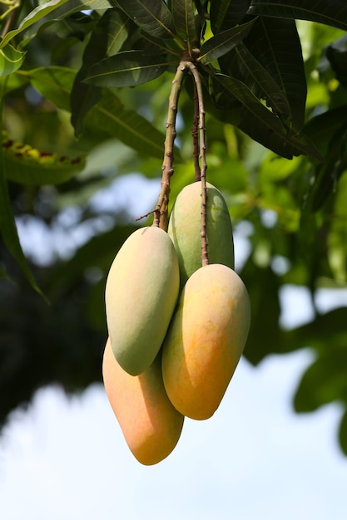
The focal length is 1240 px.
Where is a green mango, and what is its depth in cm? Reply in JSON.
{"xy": [141, 297], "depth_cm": 99.6}
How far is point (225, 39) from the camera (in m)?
1.116
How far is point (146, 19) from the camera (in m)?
1.155
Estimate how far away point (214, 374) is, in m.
0.993
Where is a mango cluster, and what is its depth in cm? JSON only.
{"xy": [172, 324], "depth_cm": 102.0}
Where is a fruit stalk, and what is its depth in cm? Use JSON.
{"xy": [202, 158], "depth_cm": 106.4}
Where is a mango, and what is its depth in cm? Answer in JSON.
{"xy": [205, 340], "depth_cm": 98.7}
